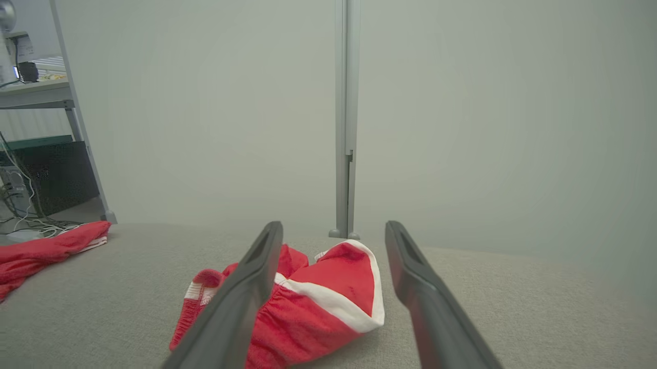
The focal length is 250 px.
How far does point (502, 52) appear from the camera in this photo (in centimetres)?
58.0

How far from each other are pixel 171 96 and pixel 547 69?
105.4 cm

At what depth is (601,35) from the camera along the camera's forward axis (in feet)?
1.71

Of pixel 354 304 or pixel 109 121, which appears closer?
pixel 354 304

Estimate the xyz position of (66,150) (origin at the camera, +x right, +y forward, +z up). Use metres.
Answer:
(-1.736, 1.611, 0.358)

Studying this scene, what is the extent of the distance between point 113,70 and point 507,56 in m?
1.18

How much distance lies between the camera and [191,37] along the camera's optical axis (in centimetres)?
73.7

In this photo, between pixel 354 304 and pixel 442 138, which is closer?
pixel 354 304

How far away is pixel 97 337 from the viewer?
263 mm

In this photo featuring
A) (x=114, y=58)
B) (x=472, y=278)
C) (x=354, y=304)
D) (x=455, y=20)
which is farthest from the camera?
(x=114, y=58)

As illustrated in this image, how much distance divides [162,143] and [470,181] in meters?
1.00

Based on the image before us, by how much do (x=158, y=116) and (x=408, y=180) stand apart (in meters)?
0.85

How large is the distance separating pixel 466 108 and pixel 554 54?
215 millimetres

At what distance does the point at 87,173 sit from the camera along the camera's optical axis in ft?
5.73

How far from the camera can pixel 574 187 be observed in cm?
63.0

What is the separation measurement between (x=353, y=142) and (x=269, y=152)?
274mm

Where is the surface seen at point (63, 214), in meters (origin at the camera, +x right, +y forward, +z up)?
(-1.683, 1.543, -0.066)

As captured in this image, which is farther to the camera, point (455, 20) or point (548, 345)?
point (455, 20)

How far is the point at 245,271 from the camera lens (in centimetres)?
8.0

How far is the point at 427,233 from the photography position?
764 mm

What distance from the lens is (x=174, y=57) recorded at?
30.27 inches

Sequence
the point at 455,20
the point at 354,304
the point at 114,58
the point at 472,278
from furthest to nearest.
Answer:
the point at 114,58
the point at 455,20
the point at 472,278
the point at 354,304

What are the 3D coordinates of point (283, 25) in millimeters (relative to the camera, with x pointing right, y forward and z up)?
(-123, 679, 490)
